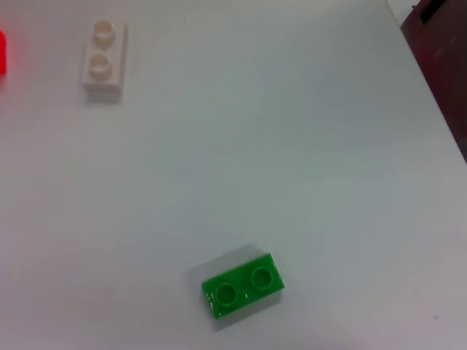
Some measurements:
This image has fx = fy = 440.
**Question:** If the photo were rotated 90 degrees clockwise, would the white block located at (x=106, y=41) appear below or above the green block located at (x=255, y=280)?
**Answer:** above

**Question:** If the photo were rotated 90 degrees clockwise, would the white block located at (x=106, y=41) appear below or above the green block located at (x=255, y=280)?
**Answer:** above

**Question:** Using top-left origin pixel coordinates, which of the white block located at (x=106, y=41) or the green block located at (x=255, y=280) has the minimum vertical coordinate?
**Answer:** the white block

